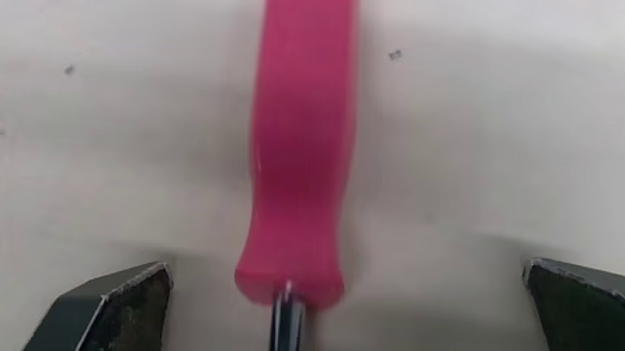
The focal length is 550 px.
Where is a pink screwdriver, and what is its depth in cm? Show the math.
Pixel: (302, 120)
Edges: (246, 245), (337, 251)
Size in pixels = sqrt((337 - 246)^2 + (251 - 245)^2) = 91 px
Actual size: about 1.6 cm
Depth = focal length * actual size / size in pixels = 550 * 1.6 / 91 = 9.7 cm
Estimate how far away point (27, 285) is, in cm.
10.5
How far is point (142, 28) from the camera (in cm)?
13.2
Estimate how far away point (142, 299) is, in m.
0.085
